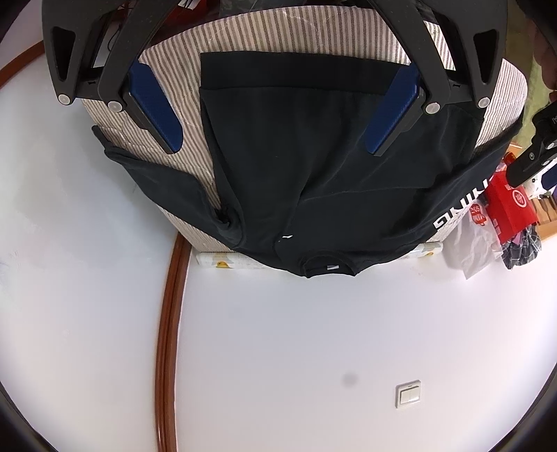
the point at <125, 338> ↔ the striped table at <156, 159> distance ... 0.54 m.
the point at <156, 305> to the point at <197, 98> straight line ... 0.70 m.
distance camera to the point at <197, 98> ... 0.26 m.
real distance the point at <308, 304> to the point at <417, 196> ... 0.47 m.
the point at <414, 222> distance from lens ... 0.49 m.
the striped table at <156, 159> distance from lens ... 0.35 m.
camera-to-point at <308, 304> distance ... 0.66 m.
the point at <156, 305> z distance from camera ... 0.64 m.
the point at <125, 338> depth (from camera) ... 0.45 m.
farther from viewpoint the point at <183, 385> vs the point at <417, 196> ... The point at <183, 385>.
